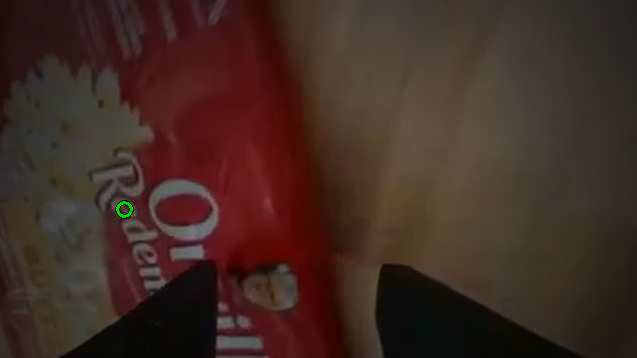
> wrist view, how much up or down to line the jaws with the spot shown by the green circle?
up by 0.4 in
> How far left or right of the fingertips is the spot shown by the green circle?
left by 1.6 in
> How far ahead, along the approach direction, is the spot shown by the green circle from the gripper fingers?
approx. 0.7 in
